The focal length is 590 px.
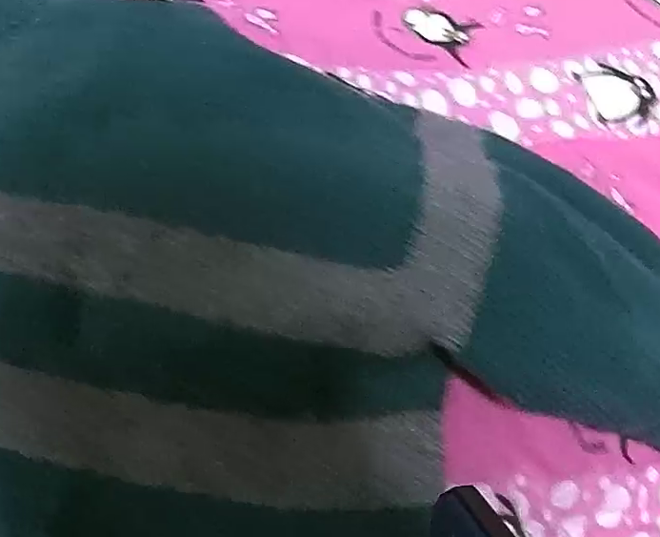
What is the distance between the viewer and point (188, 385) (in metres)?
0.182

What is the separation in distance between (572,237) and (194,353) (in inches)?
6.14

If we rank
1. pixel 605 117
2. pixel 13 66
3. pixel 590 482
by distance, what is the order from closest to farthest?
pixel 13 66 < pixel 590 482 < pixel 605 117

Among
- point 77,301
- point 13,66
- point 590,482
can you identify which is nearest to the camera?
point 77,301

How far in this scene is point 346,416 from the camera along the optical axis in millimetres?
196

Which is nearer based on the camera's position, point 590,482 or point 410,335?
point 410,335

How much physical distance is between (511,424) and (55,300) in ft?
0.590

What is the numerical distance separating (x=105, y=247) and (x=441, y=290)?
4.49 inches

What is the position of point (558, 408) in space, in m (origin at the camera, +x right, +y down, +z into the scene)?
(0.093, 0.052, 0.216)

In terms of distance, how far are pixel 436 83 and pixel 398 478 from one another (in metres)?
0.249

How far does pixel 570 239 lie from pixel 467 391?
0.074 m

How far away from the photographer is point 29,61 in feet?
0.673

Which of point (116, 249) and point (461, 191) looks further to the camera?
point (461, 191)

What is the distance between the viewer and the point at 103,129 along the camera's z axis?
7.70 inches

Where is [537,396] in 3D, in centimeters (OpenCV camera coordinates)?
(8.1, 4.6, 21.1)

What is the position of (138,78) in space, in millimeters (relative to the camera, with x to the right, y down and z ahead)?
(-70, -74, 208)

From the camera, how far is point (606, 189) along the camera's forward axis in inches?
12.46

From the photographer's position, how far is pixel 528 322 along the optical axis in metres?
0.207

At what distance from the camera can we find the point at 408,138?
0.768ft

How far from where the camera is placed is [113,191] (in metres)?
0.187

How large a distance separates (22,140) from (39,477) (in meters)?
0.120

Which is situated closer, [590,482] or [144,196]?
[144,196]

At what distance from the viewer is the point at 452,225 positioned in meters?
0.208
